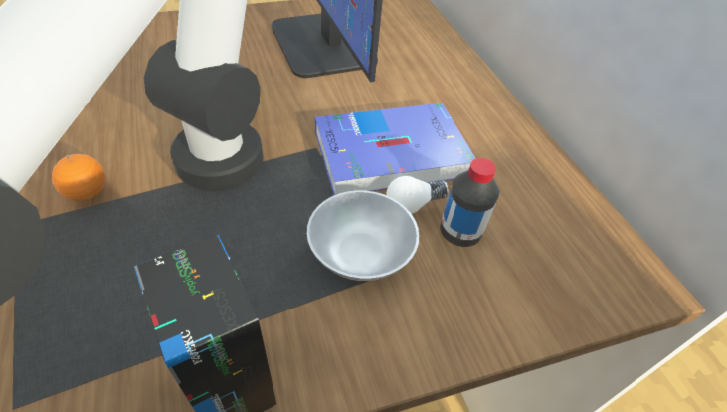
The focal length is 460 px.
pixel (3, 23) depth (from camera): 295 millimetres
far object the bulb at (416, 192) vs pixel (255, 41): Pixel (255, 41)
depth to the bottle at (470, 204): 558 millimetres
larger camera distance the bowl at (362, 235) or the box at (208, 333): The bowl
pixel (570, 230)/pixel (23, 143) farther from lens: Pixel (570, 230)
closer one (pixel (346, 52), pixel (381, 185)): Pixel (381, 185)
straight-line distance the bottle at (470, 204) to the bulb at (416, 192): 82 millimetres
